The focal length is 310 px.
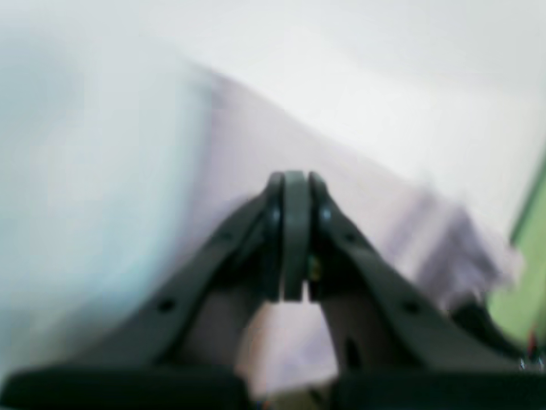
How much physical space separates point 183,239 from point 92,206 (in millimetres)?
42

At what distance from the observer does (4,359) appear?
131 millimetres

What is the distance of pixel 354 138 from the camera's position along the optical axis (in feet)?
0.667

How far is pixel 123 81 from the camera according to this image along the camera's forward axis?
5.14 inches

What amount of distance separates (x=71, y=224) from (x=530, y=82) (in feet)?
1.544

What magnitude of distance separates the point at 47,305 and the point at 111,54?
10.8 centimetres

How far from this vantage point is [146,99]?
136 mm

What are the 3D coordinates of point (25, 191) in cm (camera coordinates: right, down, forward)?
(-9.5, -0.5, 12.4)

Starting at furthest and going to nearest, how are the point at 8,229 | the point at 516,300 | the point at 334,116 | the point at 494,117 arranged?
1. the point at 516,300
2. the point at 494,117
3. the point at 334,116
4. the point at 8,229

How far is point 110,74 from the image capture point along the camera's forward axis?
0.128m

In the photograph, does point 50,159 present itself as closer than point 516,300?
Yes

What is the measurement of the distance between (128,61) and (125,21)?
0.015 meters

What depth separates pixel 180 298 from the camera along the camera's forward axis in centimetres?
6.7

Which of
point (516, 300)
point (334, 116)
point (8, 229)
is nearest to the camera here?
point (8, 229)

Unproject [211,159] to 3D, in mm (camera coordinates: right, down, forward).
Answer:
(-30, -22, 156)

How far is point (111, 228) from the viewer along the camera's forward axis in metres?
0.142

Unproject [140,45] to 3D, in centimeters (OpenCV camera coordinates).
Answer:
(-5.4, -6.5, 13.0)

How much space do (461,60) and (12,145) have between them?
1.017ft

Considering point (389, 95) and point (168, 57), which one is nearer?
point (168, 57)

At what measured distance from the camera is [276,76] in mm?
163

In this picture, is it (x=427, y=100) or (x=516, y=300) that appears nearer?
(x=427, y=100)

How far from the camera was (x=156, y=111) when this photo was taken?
13.9 centimetres

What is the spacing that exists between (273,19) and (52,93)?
10.4 cm
